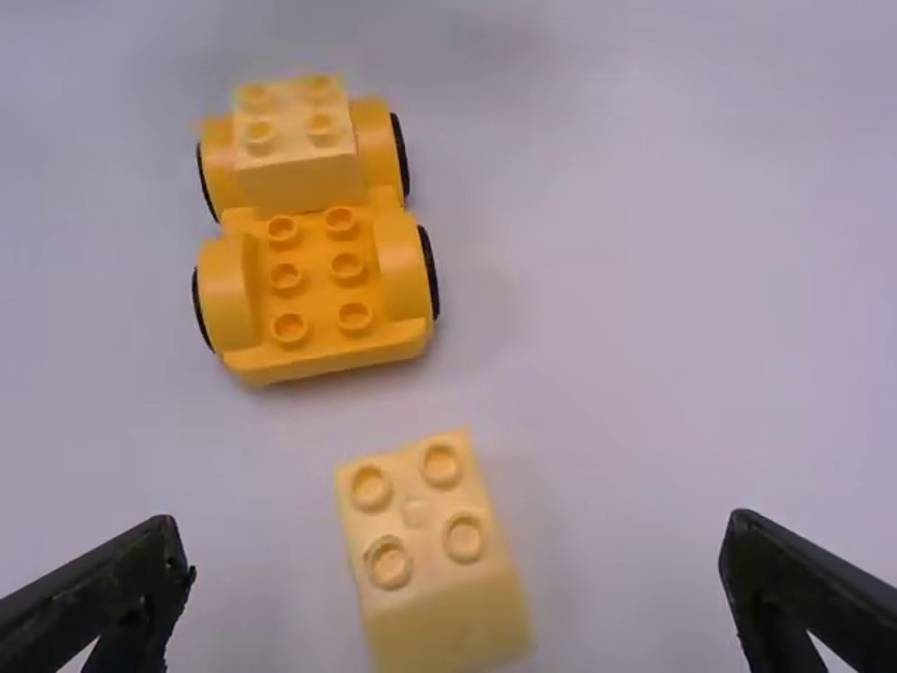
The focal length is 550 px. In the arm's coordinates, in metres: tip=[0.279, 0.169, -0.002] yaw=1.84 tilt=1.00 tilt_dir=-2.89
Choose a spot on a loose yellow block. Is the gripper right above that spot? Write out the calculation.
Loose yellow block: at (439, 595)
Where the gripper would land: (452, 564)
Offset right in the image ≈ -0.003 m
Offset up in the image ≈ -0.006 m
Image right, in the arm's axes = (cos(yaw), sin(yaw)) = (cos(1.84), sin(1.84)) = (-0.266, 0.964)
Image up, in the arm's axes = (-sin(yaw), cos(yaw)) = (-0.964, -0.266)
Move = offset right · image right + offset up · image up = -0.003 · (-0.266, 0.964) + (-0.006) · (-0.964, -0.266) = (0.007, -0.001) m
Target = tip + move = (0.279, 0.169) + (0.007, -0.001) = (0.286, 0.168) m
Length of the move = √(0.007² + (-0.001)²) = 0.007 m
Lined up (within 0.02 m)? 0.007 < 0.02, so yes
